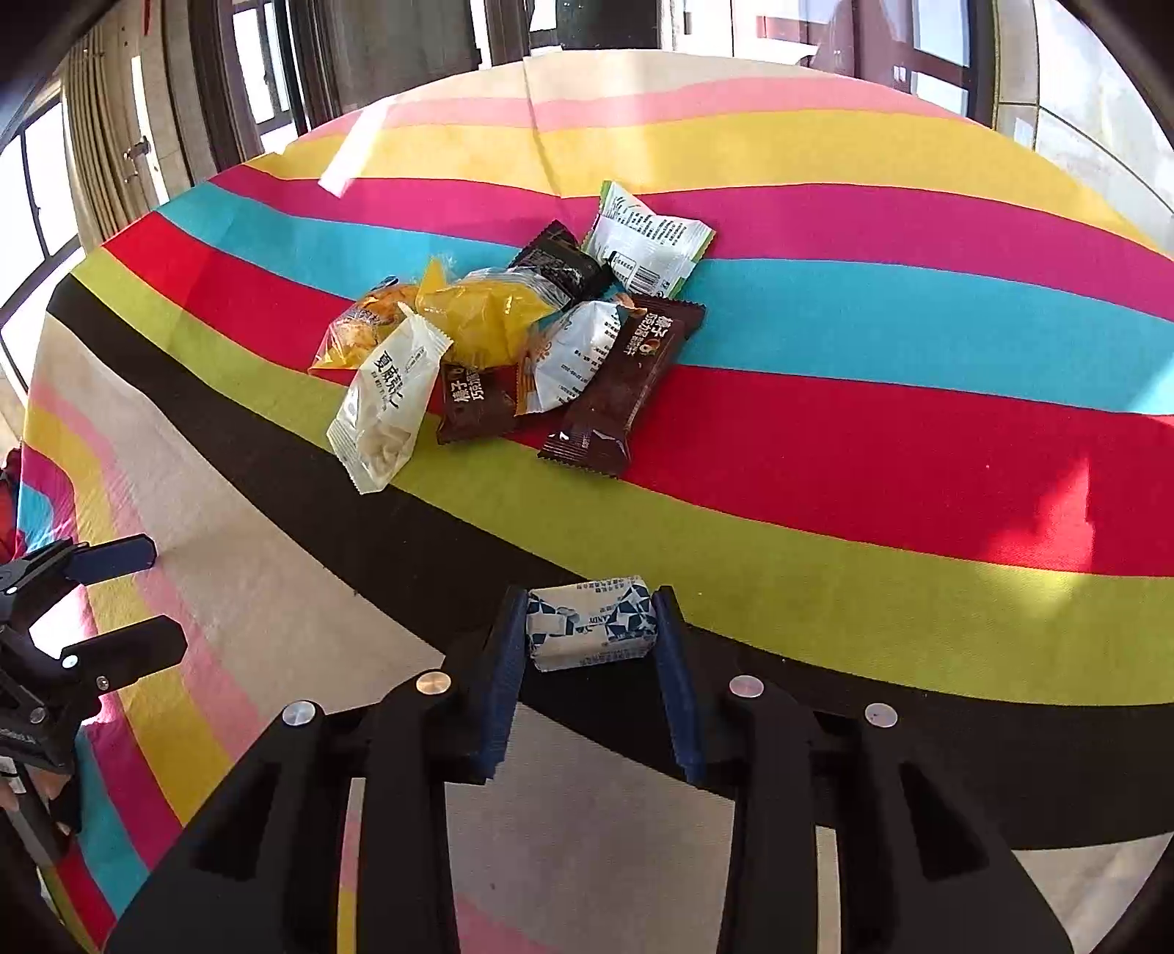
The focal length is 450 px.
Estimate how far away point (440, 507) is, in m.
0.163
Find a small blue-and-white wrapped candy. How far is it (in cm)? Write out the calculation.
Position in the image: (591, 624)
Edges: (583, 582), (596, 665)
Apparent span = sqrt((596 - 583)^2 + (665 - 582)^2) = 84 px
Real span: about 2.3 cm
Depth = focal length * real span / apparent span = 450 * 2.3 / 84 = 12.3 cm
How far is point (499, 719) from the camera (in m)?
0.078
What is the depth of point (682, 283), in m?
0.202
